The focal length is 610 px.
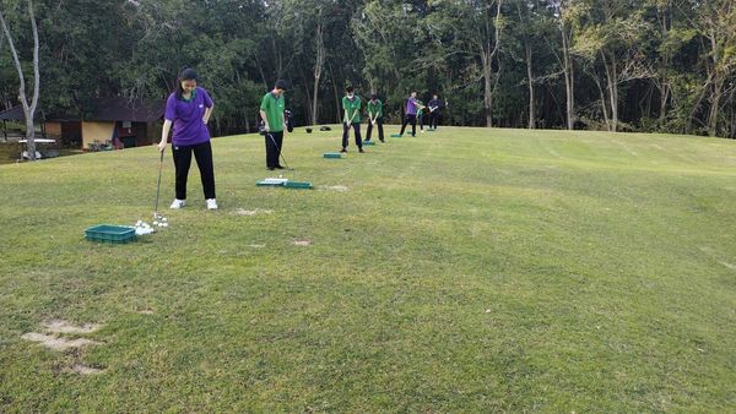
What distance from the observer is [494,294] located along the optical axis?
5734 mm

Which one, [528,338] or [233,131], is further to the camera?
[233,131]

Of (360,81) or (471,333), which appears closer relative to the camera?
(471,333)

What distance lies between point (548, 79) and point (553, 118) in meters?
5.96

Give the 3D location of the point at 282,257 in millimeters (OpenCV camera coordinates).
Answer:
(-885, 528, 6285)

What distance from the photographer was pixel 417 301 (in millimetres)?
5355

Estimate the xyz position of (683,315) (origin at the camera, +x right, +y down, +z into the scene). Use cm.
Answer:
(315, 108, 603)

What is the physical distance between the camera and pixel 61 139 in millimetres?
43844

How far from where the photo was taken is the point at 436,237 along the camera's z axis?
25.4 ft

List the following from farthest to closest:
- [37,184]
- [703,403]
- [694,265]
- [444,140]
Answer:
1. [444,140]
2. [37,184]
3. [694,265]
4. [703,403]

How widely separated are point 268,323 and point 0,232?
13.4 feet

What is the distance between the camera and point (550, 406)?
12.8ft

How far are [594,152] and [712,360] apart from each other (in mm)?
20237

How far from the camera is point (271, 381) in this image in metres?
3.87

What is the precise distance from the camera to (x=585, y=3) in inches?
1558

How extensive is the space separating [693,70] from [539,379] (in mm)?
42158

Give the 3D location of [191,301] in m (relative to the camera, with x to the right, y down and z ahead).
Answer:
(-1.44, 0.78, 4.94)

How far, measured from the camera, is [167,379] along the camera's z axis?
380 centimetres

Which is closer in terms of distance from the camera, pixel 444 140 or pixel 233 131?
pixel 444 140

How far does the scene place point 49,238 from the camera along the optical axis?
21.6 ft

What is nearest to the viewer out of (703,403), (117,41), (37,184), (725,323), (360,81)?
(703,403)

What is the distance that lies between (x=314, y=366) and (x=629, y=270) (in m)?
4.90

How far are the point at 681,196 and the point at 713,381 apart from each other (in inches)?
387
